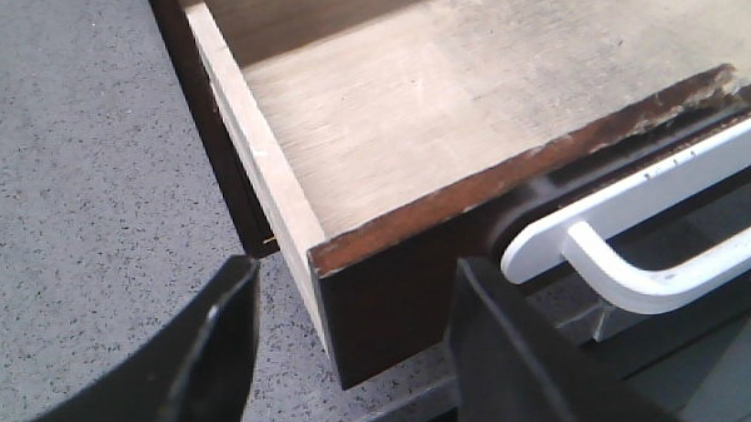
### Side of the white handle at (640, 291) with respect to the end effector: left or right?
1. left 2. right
2

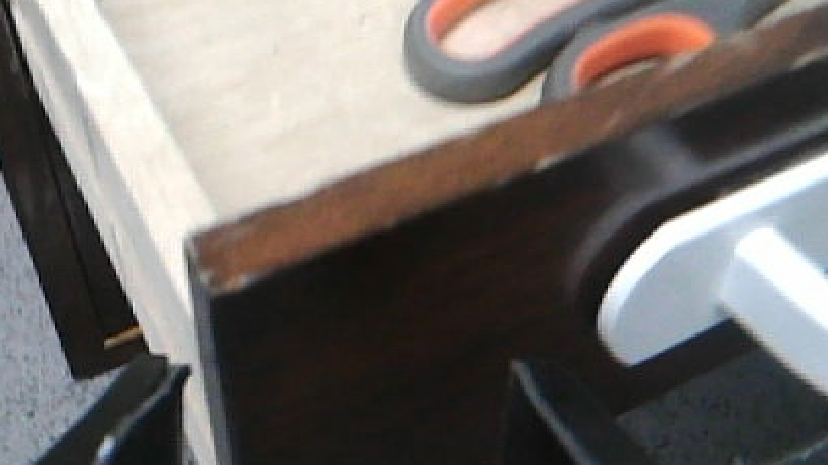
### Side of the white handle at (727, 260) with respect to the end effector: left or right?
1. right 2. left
1

